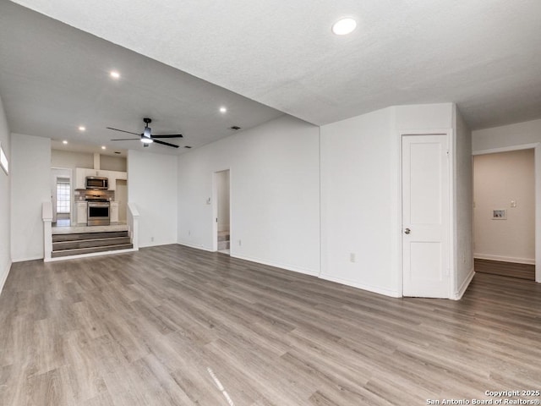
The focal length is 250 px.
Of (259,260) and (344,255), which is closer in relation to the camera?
(344,255)

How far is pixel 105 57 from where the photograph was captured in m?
2.87

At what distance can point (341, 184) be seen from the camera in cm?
410

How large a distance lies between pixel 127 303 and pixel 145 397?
193cm

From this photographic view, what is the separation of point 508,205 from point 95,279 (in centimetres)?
837

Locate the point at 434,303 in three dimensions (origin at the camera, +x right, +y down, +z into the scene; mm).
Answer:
(2118, 1297, 3268)

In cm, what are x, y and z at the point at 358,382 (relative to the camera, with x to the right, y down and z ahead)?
(64, 129, 182)

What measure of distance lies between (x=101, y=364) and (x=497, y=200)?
24.6 feet

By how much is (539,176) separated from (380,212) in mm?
2926

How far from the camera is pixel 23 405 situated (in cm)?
161

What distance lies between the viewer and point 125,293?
364 centimetres

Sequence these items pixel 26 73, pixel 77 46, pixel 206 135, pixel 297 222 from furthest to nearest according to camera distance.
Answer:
pixel 206 135 → pixel 297 222 → pixel 26 73 → pixel 77 46

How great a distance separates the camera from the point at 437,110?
3.42 metres

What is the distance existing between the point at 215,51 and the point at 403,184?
9.52ft

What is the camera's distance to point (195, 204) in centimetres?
755

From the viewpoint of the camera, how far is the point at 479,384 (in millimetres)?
1792

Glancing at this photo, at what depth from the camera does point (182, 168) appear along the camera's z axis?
8203 mm

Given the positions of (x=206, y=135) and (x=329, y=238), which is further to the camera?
(x=206, y=135)

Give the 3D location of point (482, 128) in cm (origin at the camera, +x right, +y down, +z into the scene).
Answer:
(386, -135, 461)

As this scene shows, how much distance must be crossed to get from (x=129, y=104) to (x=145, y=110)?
0.96ft

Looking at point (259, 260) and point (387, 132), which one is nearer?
point (387, 132)

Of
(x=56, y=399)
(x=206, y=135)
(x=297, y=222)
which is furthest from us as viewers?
(x=206, y=135)

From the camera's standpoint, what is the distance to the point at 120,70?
3.15 meters
